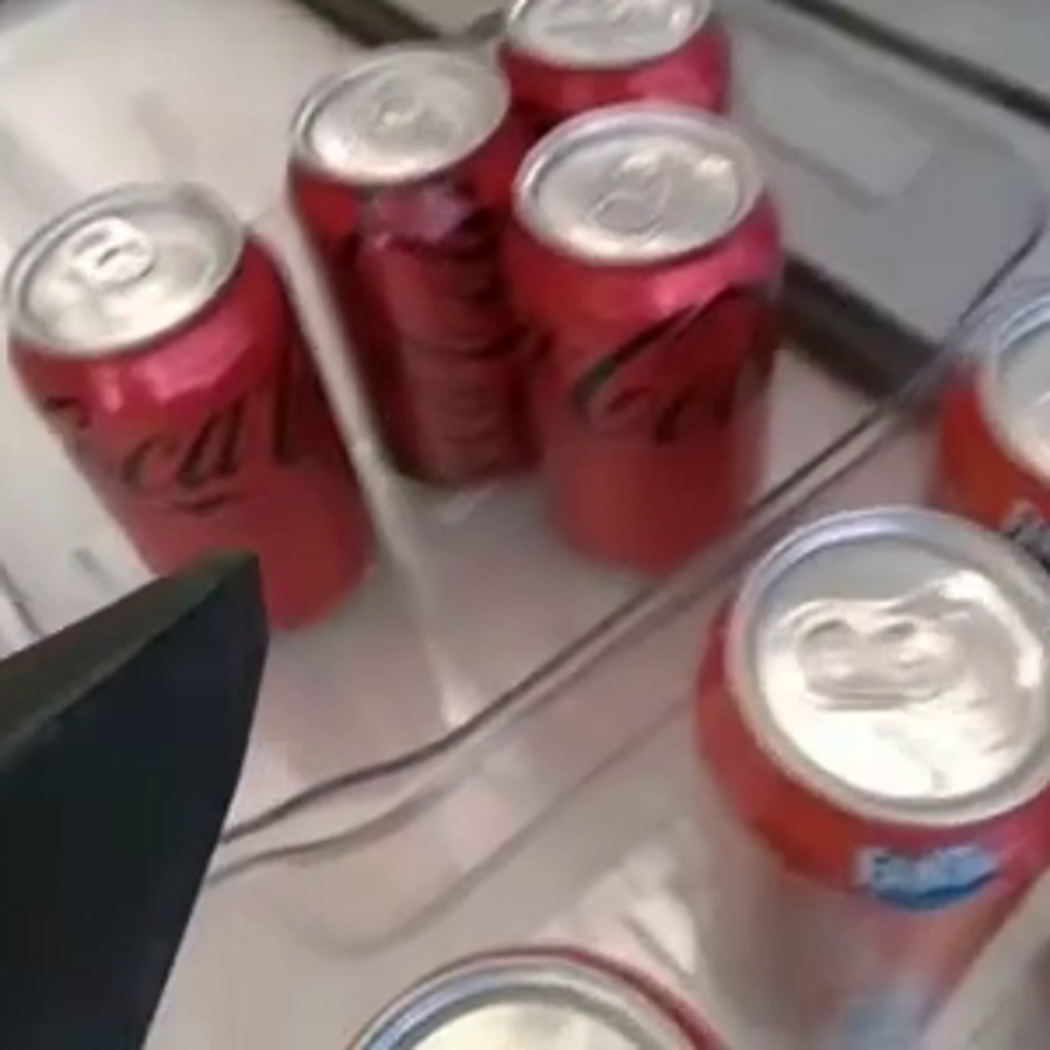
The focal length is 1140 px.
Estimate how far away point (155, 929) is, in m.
0.08
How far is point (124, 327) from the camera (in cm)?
24.1
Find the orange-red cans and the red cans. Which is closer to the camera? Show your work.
Orange-red cans: at (901, 680), depth ~ 18.1 cm
Red cans: at (638, 316), depth ~ 24.6 cm
Compare the depths: 18.1 < 24.6
Closer to the camera: orange-red cans
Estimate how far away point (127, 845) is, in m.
0.08
